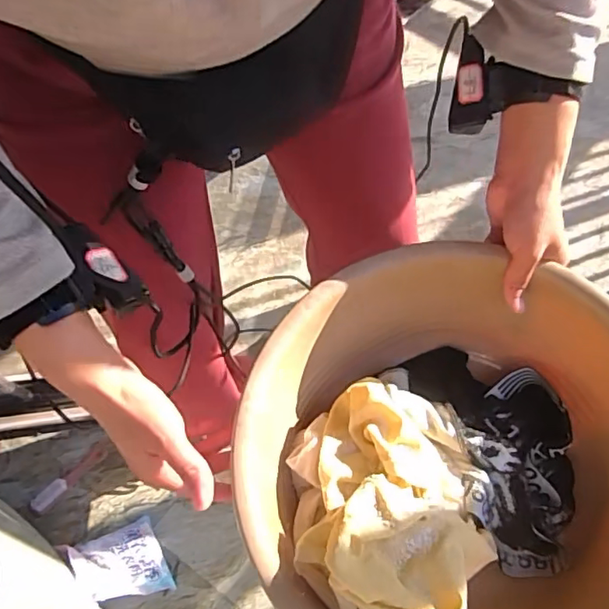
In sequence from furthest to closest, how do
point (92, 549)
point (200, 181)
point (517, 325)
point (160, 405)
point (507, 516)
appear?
point (92, 549)
point (200, 181)
point (517, 325)
point (507, 516)
point (160, 405)

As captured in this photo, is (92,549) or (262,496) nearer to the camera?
(262,496)

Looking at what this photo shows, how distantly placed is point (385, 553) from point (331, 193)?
0.473 m

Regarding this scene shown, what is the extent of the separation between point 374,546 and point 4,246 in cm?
30.9

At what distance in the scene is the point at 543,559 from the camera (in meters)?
0.458

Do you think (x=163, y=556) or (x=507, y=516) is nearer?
(x=507, y=516)

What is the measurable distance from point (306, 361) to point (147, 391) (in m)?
0.142

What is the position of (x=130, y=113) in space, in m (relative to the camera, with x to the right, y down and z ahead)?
(-0.142, -0.155, 0.513)

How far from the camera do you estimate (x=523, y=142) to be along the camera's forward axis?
0.453 m

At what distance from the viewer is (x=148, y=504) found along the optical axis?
109.2 cm

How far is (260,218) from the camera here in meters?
1.543

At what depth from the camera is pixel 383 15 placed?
62.1 cm

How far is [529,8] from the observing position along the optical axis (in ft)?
1.352

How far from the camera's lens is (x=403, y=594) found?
345 mm

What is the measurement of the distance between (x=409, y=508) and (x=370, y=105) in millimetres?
479

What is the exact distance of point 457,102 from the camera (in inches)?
18.61

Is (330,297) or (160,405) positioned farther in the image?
(330,297)

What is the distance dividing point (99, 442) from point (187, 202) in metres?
0.669

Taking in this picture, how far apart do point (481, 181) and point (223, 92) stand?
1261 mm

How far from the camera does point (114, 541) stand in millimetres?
1011

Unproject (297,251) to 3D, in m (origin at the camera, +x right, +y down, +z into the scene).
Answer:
(-0.010, -0.128, 1.494)

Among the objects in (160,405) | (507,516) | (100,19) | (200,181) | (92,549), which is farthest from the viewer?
(92,549)

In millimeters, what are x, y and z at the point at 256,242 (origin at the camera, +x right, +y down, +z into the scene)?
(-116, -150, 1501)
